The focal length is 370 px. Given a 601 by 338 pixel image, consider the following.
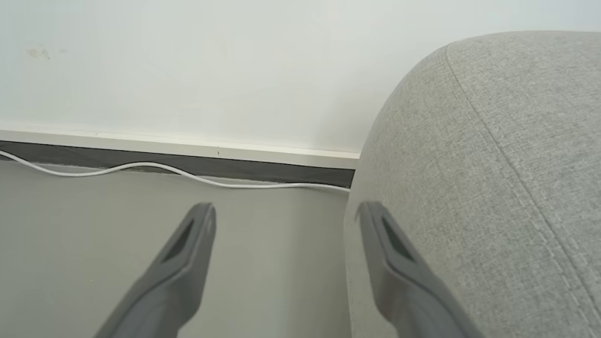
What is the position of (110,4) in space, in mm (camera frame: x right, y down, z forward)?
(-237, -206, 444)

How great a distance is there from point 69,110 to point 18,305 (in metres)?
0.30

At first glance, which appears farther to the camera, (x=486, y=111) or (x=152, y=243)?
(x=152, y=243)

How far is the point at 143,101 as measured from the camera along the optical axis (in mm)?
539

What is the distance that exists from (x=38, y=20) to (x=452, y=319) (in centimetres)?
58.7

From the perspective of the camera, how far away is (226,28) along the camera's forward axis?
18.05 inches

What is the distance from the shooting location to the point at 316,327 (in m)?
0.41

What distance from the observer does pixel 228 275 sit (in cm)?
45.4

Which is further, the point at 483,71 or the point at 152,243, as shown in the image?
the point at 152,243

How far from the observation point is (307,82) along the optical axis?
500 millimetres

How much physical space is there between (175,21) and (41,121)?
12.29 inches

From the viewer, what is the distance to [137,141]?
0.58m

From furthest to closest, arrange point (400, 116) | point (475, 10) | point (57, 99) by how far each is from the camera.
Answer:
point (57, 99)
point (475, 10)
point (400, 116)

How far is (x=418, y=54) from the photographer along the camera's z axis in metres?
0.47

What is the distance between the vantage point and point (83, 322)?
0.40m

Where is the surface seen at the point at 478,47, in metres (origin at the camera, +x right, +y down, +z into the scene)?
(0.131, -0.090, 0.283)

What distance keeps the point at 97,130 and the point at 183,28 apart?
0.25 m

